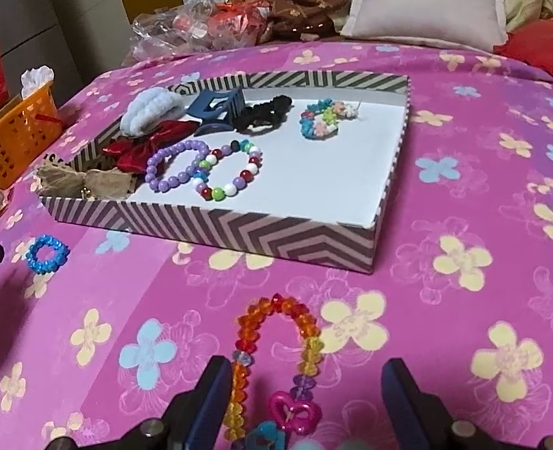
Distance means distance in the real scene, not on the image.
Q: how far the point at (382,6) from the point at (163,154)
Reply in plain English.
A: 27.8 inches
Q: What is the distance between the camera and the point at (411,165)? Reply in plain English.
A: Approximately 9.4 inches.
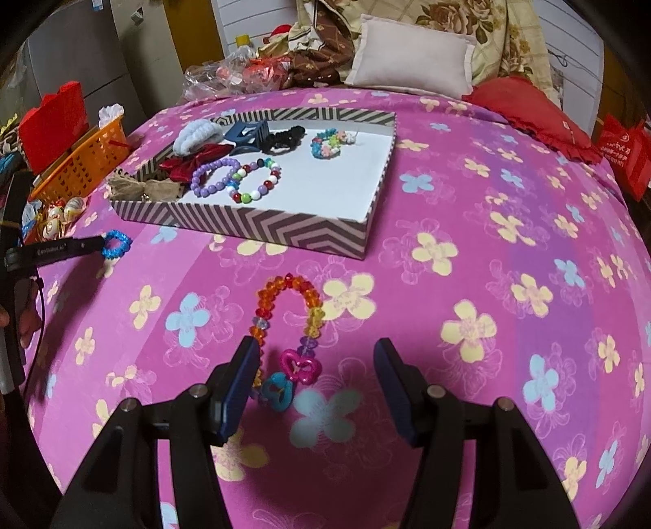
Q: how far the point at (381,435) from the point at (281,348)
Reply in plain English.
A: 3.0 inches
Q: What is the distance between the camera and the point at (377,168)? Reply in plain English.
A: Approximately 9.4 inches.
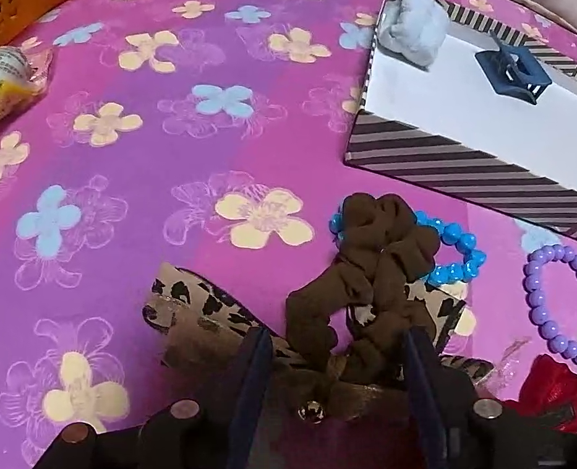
Q: how far the point at (201,450) from the point at (203,127)
Reply in plain English.
A: 6.9 inches
Q: What is the distance between the camera and the point at (360,137)? Reply in plain English.
A: Approximately 7.1 inches.
